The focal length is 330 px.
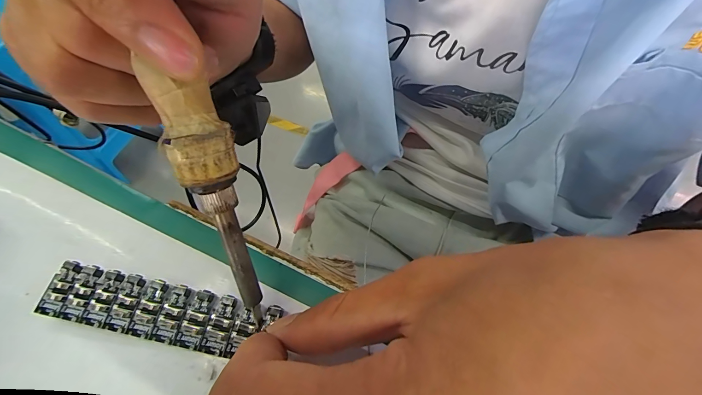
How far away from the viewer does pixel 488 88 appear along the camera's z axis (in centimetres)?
24.6

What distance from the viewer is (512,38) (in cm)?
20.1

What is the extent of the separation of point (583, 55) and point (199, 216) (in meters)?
0.234

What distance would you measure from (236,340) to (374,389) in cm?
9.5

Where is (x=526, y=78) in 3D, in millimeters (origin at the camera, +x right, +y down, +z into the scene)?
(118, -79, 220)

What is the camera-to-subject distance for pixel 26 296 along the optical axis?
0.156 meters

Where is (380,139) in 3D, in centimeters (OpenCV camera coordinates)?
(2.4, -4.6, 26.4)

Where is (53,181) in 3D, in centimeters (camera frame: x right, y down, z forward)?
(-17.5, -0.9, 19.3)

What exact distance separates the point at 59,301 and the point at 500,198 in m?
0.263

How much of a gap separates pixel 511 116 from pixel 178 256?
0.846ft

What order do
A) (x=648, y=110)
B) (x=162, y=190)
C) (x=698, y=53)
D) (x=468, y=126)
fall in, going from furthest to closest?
(x=162, y=190) > (x=468, y=126) > (x=648, y=110) > (x=698, y=53)

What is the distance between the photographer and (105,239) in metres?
0.169

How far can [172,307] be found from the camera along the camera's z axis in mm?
144

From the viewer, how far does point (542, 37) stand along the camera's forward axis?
0.192 meters

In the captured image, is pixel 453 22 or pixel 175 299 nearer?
pixel 175 299

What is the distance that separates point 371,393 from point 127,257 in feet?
0.493

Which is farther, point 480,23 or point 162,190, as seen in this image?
point 162,190

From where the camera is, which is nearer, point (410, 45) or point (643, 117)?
point (643, 117)

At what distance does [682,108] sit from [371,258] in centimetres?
25.0

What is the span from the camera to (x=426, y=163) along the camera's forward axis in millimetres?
324

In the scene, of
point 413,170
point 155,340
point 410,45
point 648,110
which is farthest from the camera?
point 413,170

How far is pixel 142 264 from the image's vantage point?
0.157 metres

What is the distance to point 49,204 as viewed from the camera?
18.3cm
